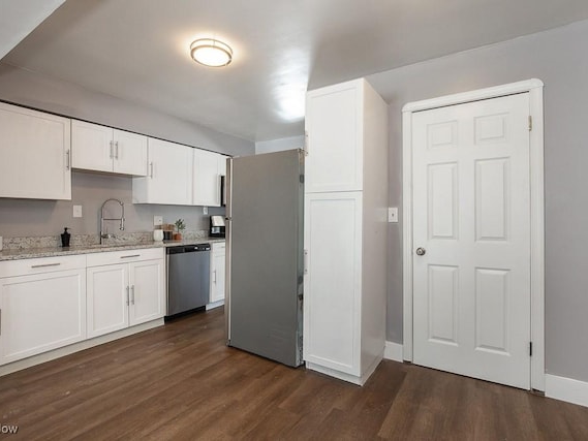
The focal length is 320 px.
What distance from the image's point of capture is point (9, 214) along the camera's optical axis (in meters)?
2.85

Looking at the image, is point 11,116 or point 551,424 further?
point 11,116

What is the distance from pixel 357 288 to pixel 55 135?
299 centimetres

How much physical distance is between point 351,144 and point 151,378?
7.48 ft

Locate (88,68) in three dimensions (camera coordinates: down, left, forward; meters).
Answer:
(-1.34, 1.82, 2.80)

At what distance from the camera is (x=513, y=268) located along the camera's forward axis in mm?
2276

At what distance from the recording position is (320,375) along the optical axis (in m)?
2.43

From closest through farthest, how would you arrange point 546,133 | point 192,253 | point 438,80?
point 546,133 < point 438,80 < point 192,253

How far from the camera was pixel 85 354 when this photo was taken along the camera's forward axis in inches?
109

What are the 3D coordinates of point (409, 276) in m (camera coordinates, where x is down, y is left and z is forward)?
(0.46, -0.96, 2.65)

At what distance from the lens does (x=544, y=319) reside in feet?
7.14

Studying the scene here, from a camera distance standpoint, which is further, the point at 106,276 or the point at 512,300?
the point at 106,276

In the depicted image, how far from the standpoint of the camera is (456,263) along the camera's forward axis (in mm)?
2473

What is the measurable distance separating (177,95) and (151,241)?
1.81m

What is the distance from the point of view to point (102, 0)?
192 cm

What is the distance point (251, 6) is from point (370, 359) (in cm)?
258

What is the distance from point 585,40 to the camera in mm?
2082

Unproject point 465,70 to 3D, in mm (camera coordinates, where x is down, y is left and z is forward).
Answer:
(-1160, -1329, 2476)

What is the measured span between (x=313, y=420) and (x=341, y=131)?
191cm

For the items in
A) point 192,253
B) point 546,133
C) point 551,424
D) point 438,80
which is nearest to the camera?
point 551,424

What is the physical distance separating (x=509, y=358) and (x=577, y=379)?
0.36 metres

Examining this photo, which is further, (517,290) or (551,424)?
(517,290)

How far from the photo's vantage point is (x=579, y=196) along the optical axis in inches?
82.2
